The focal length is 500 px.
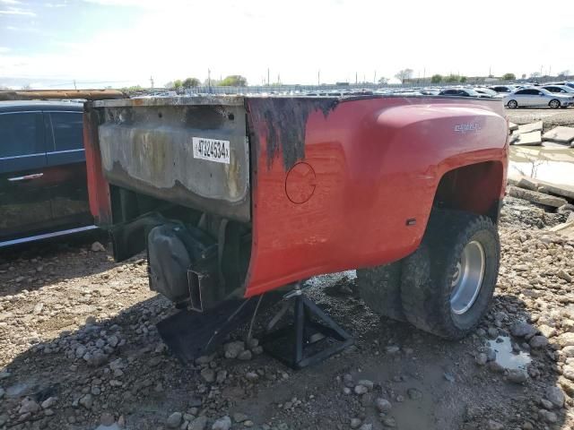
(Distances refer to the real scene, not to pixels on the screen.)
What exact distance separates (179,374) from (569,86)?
126 feet

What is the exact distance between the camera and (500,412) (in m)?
2.83

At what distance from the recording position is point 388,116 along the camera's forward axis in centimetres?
265

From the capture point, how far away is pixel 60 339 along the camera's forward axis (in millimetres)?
3654

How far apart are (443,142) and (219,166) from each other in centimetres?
129

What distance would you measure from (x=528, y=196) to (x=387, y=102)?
18.4 feet

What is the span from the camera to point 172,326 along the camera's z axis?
11.4 ft

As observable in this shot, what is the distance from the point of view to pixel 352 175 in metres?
2.55

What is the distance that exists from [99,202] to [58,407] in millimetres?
1518

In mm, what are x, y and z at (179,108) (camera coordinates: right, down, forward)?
(-608, -603, 2854)

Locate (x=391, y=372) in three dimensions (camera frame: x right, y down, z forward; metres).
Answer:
(0.67, 1.01, 3.22)

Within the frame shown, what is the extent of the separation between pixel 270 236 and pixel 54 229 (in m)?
3.65

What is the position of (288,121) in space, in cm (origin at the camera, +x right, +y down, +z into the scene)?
(1, -43, 231)

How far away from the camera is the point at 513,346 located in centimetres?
355

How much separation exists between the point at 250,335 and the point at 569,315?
2.44 metres

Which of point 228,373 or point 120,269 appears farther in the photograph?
point 120,269

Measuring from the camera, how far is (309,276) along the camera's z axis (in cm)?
265

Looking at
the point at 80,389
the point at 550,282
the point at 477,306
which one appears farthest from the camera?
the point at 550,282

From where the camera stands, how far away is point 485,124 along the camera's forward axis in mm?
3246

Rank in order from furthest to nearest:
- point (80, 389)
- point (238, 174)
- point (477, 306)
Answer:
point (477, 306), point (80, 389), point (238, 174)

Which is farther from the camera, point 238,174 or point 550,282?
point 550,282

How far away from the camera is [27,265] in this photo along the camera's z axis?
16.6ft

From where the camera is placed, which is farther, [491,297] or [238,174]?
[491,297]
